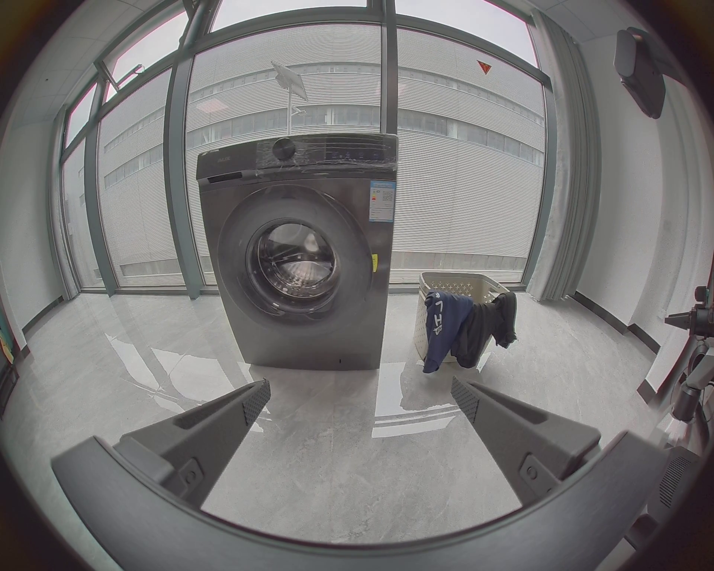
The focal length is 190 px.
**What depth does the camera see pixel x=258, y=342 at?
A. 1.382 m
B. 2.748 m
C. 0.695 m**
C

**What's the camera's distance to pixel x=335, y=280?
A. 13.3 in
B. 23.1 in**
B

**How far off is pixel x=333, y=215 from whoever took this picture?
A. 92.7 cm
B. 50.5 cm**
B

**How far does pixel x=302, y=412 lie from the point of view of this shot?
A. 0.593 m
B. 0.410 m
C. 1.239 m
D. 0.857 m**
A

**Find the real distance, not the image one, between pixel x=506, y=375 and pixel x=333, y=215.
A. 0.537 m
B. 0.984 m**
B

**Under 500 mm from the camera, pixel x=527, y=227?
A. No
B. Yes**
A

